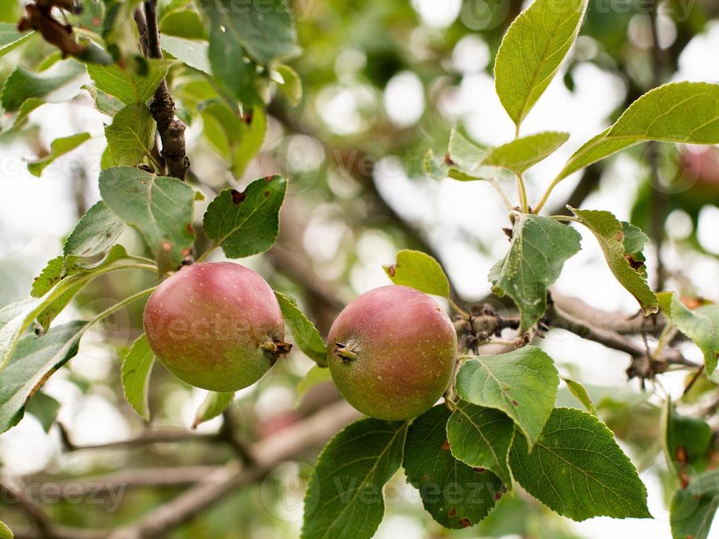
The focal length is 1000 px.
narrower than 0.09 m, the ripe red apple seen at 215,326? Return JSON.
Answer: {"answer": true}
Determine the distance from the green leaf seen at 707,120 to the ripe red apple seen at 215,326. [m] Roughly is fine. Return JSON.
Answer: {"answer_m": 0.17}
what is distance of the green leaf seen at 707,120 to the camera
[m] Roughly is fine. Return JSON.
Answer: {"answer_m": 0.32}
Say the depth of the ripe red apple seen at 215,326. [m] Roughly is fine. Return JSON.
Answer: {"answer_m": 0.31}
